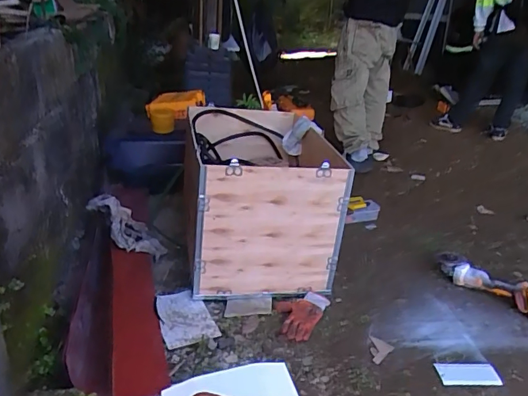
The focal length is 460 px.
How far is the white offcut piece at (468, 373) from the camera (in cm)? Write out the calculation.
Edge pixels: (438, 374), (498, 375)
Real size ≈ 16.4 cm
Size in the image = √((498 - 438)² + (375 - 374)²) = 60 px
Depth = focal length × real size / size in the image = 460 × 16.4 / 60 = 125.7 cm
